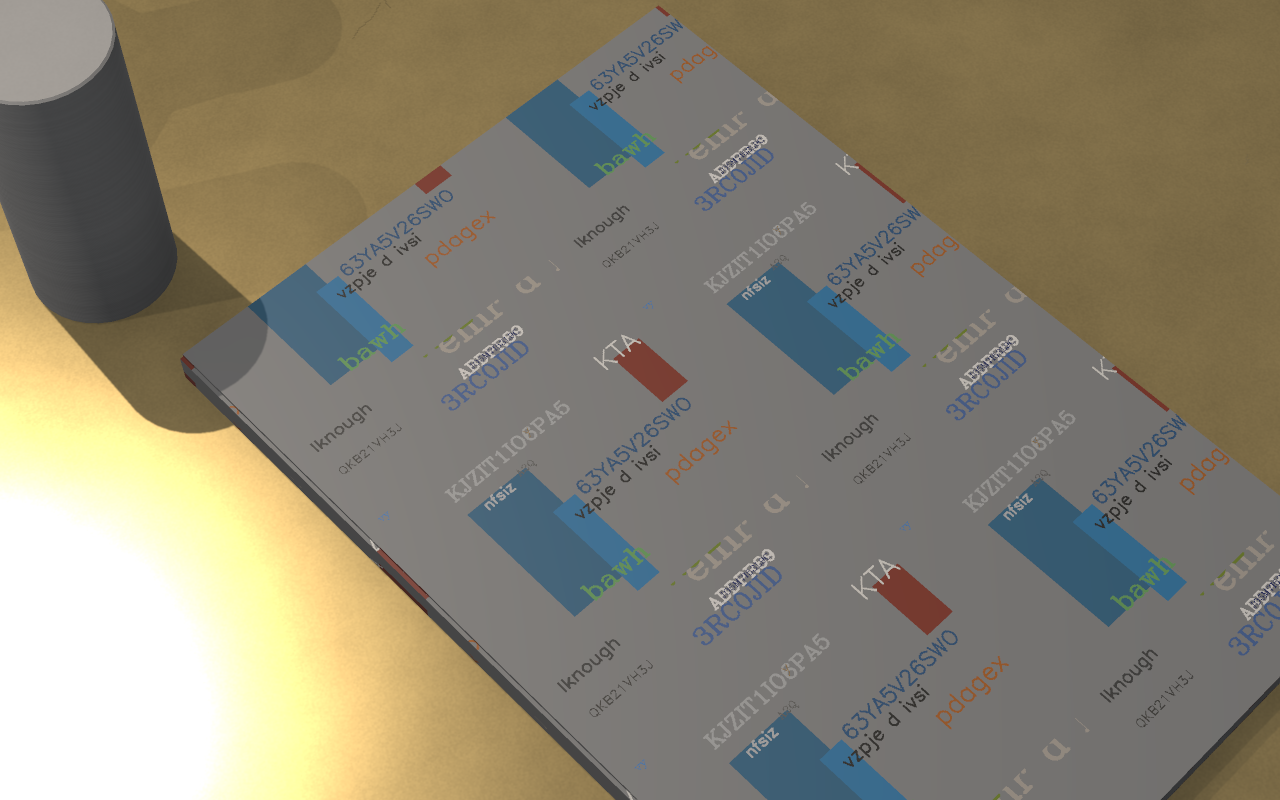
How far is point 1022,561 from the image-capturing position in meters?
0.54

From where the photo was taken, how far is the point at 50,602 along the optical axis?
21.14 inches

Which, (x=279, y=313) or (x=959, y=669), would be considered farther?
(x=279, y=313)

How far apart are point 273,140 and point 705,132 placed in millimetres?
115

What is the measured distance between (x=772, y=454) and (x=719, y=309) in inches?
1.72

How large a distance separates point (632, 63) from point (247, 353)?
13.3 centimetres

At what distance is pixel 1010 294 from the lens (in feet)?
1.89

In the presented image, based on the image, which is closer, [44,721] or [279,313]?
[44,721]

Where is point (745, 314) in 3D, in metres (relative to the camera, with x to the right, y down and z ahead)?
(0.026, -0.021, 0.571)

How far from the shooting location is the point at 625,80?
609mm

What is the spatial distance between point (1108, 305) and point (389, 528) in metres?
0.19

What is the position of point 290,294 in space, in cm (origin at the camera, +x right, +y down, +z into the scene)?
(-8.8, -2.6, 57.2)

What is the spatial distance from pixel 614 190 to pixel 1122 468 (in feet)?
0.48

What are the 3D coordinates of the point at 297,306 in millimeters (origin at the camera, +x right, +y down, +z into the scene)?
(-86, -23, 570)

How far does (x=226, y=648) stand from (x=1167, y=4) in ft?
1.03

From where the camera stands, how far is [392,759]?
51.7 cm

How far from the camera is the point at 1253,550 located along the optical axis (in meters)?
0.54

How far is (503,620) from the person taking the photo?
1.724 feet

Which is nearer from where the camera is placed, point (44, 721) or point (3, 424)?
point (44, 721)

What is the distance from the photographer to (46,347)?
1.884ft

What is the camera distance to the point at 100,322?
1.894 ft
